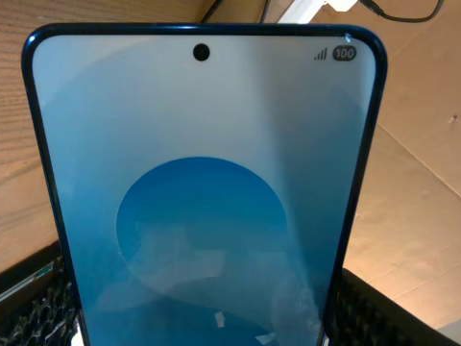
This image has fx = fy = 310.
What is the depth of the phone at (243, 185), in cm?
7.4
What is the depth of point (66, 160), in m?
0.072
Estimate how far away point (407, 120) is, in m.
0.752
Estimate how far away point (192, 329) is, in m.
0.092
